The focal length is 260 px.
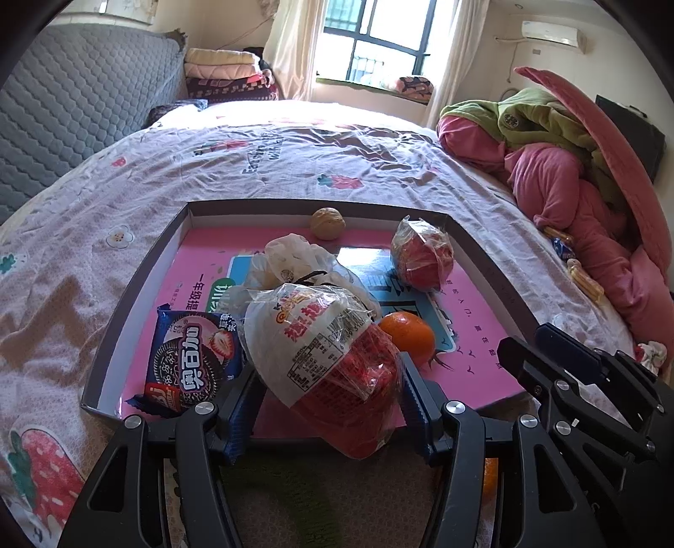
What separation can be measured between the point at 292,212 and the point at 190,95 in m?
1.73

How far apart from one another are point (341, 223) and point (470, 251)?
14.0 centimetres

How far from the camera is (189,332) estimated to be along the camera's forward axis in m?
0.12

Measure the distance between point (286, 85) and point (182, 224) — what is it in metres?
2.37

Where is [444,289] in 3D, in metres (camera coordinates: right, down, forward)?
(0.101, 0.000, 0.221)

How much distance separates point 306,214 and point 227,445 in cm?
23.5

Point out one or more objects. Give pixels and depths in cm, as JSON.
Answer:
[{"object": "crumpled white bag", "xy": [295, 261], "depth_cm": 14.6}, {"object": "blue Oreo pack", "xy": [189, 362], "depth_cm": 10.8}, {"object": "bed", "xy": [295, 160], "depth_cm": 41.6}, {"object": "shallow box tray", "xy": [142, 271], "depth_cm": 15.7}, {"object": "walnut", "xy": [328, 223], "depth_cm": 24.3}, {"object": "red-and-white snack bag", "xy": [332, 350], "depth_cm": 8.4}]

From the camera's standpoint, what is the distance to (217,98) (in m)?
1.23

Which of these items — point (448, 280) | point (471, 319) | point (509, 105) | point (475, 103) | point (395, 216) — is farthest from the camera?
point (475, 103)

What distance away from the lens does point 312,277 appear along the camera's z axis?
0.467ft

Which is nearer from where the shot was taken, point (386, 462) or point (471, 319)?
point (386, 462)

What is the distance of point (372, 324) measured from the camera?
95mm

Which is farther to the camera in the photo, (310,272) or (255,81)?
(255,81)

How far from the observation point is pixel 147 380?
96 mm

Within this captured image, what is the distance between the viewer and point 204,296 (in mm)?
181

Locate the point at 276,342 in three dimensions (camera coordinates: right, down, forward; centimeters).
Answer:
(-1.9, 1.8, 8.7)

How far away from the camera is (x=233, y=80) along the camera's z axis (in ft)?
3.88

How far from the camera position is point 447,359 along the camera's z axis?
6.47 inches
